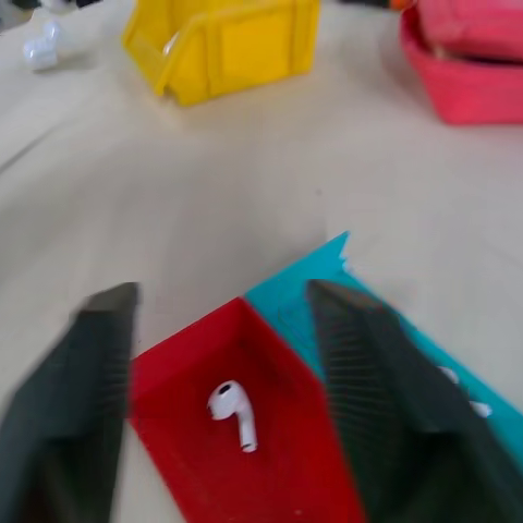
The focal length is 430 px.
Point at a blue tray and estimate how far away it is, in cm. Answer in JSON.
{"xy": [263, 296], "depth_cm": 20.8}
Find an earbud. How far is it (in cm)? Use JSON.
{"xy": [228, 400], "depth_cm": 18.7}
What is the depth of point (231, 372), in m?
0.206
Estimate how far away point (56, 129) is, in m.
0.375
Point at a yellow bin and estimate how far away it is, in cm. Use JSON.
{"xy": [199, 49], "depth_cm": 35.8}
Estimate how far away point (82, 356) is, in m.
0.071
